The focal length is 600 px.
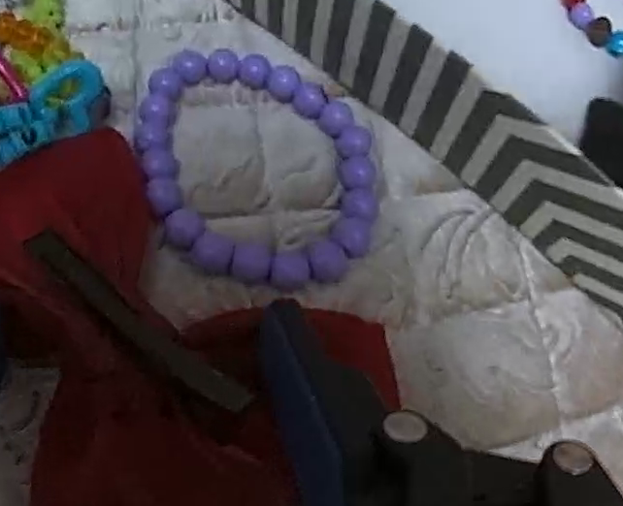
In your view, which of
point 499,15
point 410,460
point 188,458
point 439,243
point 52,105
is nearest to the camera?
point 410,460

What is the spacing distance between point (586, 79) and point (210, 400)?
0.167 metres

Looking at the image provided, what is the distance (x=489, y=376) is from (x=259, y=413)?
60 mm

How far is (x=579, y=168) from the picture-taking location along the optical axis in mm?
127

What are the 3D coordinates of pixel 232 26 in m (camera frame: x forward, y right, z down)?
(0.174, -0.023, -0.070)

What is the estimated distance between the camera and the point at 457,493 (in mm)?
74

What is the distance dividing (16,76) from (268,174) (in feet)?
0.227

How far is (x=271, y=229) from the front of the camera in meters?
0.146

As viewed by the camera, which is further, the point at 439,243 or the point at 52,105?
the point at 439,243

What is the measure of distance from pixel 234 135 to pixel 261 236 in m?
0.030

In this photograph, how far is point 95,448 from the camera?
0.322 feet

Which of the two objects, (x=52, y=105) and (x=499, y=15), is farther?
(x=499, y=15)

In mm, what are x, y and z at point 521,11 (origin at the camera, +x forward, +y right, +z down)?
(198, 82, -82)

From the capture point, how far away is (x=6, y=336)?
0.105 m

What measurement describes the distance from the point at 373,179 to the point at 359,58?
33 mm

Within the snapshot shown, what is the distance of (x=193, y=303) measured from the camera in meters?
0.132

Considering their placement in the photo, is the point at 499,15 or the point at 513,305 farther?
the point at 499,15

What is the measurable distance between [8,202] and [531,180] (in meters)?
0.123

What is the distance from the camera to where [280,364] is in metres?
0.104

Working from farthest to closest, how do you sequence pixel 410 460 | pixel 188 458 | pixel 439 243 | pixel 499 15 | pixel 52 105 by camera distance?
pixel 499 15 > pixel 439 243 > pixel 52 105 > pixel 188 458 > pixel 410 460

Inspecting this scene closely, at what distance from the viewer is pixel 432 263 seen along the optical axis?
150 mm

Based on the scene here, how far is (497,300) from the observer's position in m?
0.149

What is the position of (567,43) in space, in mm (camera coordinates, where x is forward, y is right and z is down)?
(195, 98, -69)
